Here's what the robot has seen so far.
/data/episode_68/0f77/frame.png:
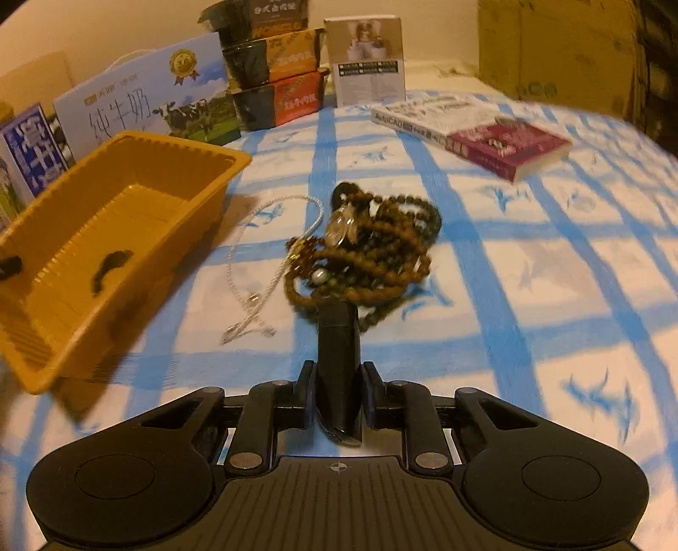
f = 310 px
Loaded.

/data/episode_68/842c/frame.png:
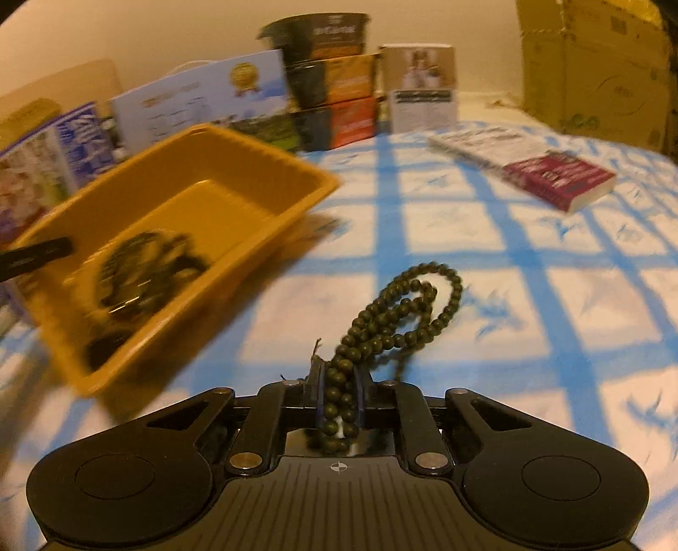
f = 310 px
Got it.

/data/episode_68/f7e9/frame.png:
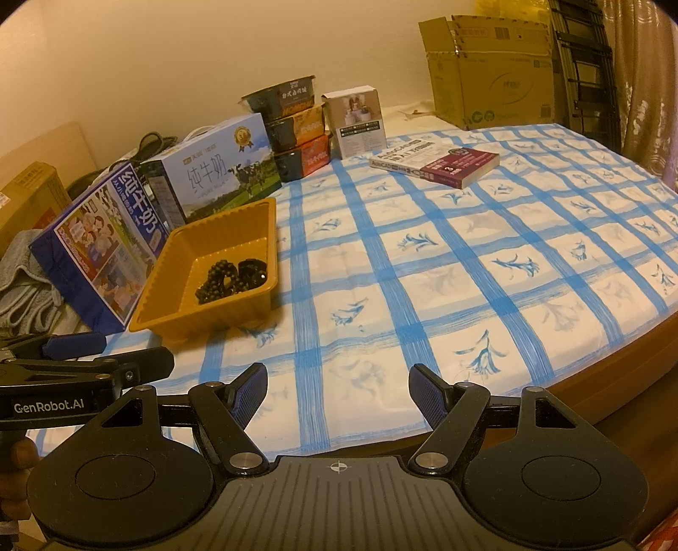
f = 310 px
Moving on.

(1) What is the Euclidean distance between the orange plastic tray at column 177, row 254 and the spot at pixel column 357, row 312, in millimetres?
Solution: 358 mm.
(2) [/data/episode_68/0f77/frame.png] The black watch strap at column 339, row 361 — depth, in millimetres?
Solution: 133 mm.
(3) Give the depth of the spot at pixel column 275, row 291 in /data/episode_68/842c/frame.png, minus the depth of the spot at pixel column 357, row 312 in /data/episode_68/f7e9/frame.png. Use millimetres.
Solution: -126 mm.
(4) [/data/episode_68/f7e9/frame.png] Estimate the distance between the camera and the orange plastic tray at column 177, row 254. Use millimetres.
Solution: 520 mm.
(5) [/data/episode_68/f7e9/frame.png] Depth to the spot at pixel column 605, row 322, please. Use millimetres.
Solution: 271 mm.
